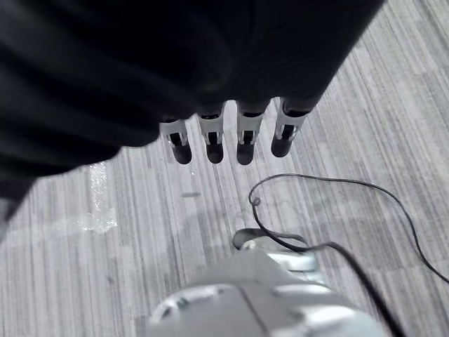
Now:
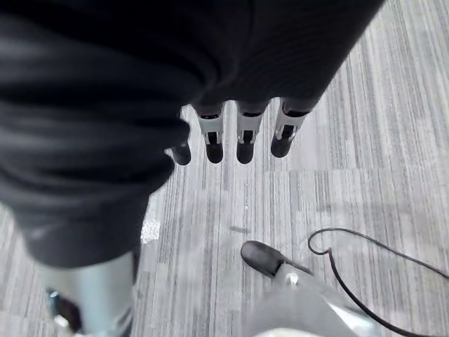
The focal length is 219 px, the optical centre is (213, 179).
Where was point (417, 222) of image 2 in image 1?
[338, 149]
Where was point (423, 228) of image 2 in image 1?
[343, 152]
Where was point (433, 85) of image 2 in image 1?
hidden
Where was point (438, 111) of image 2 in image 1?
hidden
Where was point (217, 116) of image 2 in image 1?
on the gripper
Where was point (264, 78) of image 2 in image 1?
on the gripper
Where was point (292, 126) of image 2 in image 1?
on the gripper
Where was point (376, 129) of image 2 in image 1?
hidden
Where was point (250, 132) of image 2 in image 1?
on the gripper
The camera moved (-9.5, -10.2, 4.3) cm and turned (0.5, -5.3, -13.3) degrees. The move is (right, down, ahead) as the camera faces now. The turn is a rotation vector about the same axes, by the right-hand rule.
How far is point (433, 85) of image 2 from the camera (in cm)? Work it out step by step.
Match in image 1: hidden, so can't triangulate
Depth by eye ≈ 63.3 cm
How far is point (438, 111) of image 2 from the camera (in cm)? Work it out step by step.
Match in image 1: hidden, so can't triangulate
Depth by eye ≈ 61.5 cm
